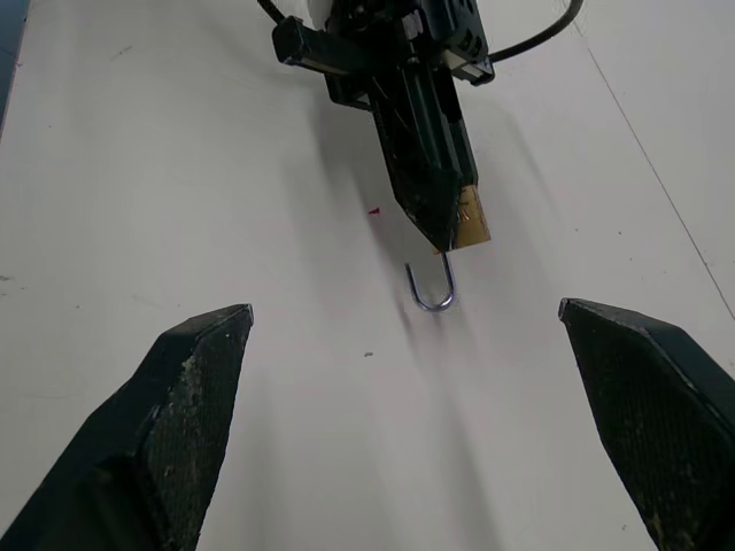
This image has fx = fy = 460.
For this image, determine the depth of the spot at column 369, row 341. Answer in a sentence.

That's 0.202 m.

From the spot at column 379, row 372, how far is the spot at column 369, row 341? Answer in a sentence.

They're about 0.014 m apart.

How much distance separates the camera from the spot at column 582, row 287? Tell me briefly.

0.251 m.

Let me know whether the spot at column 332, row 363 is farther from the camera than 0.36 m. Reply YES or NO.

NO

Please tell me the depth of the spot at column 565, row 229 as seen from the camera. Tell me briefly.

0.267 m.

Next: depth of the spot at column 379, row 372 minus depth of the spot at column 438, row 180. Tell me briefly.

Around 0.029 m, I think.

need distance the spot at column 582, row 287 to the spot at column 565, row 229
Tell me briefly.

Around 0.038 m.

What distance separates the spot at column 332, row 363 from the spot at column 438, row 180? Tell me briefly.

Best guess: 0.087 m.

